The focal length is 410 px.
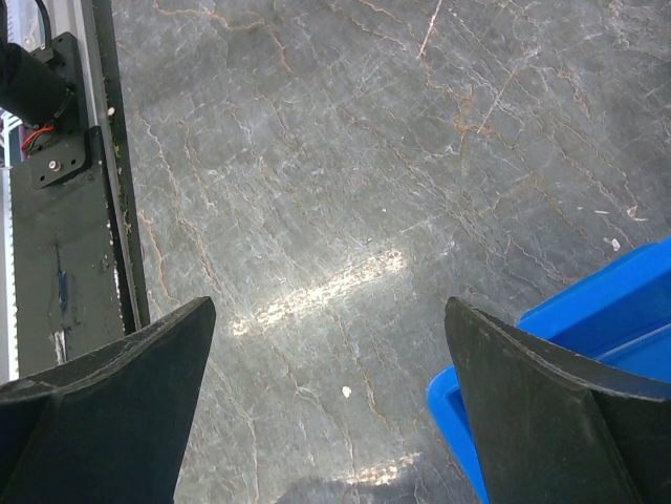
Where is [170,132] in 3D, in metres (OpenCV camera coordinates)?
(-0.161, -0.118, 0.403)

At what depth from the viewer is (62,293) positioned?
0.381 metres

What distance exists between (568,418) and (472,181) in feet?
0.826

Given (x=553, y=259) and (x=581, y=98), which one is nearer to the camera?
(x=553, y=259)

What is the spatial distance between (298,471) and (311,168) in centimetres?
23.1

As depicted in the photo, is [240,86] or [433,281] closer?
[433,281]

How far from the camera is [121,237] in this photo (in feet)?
1.270

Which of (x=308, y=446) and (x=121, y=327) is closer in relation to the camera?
(x=308, y=446)

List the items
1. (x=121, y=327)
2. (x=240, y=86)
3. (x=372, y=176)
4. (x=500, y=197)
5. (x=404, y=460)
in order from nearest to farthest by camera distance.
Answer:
1. (x=404, y=460)
2. (x=500, y=197)
3. (x=372, y=176)
4. (x=121, y=327)
5. (x=240, y=86)

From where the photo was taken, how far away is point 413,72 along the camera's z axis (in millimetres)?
342

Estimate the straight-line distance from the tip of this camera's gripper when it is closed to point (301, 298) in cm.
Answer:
16.9

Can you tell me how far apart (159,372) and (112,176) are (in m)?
0.371

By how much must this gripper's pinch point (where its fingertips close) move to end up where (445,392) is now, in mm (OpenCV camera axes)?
(54, 44, 43)

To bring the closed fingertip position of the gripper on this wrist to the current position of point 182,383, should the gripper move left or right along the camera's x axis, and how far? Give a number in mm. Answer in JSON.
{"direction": "left", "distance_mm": 42}

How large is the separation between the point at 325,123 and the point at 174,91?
17.6cm

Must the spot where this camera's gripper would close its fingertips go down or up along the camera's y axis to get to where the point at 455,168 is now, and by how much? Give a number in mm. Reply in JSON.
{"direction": "up", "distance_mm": 84}

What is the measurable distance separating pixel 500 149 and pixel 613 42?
0.378 feet

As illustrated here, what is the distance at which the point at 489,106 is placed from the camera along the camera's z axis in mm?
315

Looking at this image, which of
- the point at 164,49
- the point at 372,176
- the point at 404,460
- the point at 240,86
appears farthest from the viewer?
the point at 164,49

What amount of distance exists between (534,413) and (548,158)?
25.6 centimetres

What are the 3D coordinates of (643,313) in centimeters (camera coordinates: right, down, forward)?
(16.3, 3.2, 21.3)

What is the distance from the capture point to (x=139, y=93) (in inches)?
16.96

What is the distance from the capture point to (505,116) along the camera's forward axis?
0.309m

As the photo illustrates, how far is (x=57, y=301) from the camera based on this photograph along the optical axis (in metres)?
0.379

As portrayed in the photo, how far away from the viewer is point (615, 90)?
0.291 metres

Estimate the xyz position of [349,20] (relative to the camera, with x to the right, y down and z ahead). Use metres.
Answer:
(0.015, -0.215, 0.377)

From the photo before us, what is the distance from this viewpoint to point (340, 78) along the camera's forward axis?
1.188 feet
